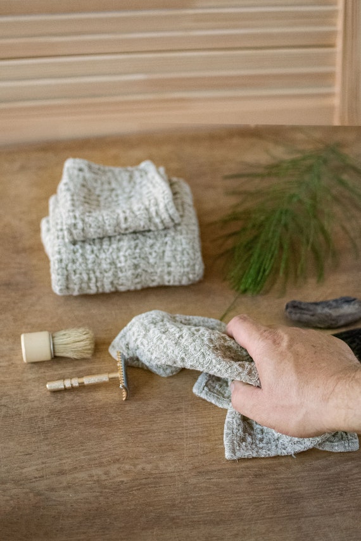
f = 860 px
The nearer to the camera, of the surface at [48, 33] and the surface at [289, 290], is the surface at [48, 33].
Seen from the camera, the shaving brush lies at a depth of 1046 millimetres.
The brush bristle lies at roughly 1045 millimetres from the camera.
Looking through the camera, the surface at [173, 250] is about 1101 millimetres away.
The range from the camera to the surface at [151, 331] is 1022 millimetres.
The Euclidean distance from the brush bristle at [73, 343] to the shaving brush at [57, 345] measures 20 millimetres.
